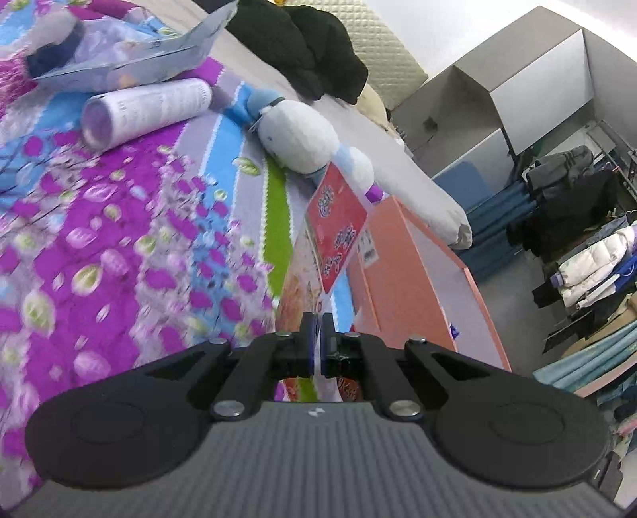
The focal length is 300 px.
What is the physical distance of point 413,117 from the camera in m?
2.096

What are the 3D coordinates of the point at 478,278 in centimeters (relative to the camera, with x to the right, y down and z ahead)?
(142.6, 25.2, 238.4)

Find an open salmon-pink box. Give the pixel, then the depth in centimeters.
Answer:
[403,287], 36.9 centimeters

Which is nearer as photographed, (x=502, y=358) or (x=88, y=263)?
(x=88, y=263)

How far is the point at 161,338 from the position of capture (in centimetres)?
18.7

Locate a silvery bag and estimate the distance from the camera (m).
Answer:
[131,64], 0.207 m

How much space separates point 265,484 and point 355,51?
6.719ft

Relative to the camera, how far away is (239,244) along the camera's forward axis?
32.2 centimetres

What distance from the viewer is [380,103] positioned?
1.216 m

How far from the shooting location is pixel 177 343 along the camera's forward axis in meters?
0.195

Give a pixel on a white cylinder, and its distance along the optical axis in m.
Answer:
(147, 107), 0.245 m

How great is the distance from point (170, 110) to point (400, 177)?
706 mm

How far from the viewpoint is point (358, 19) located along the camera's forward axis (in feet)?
4.676

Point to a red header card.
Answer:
(337, 234)

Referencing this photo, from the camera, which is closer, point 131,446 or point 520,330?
point 131,446

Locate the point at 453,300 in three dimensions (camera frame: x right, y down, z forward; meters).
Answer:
(0.314, 0.116, 0.636)

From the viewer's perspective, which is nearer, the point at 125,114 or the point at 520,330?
the point at 125,114

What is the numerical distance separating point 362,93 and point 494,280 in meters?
2.028

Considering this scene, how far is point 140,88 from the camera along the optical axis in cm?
24.0

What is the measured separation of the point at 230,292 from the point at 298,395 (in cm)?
11.4

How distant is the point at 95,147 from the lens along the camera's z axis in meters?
0.218
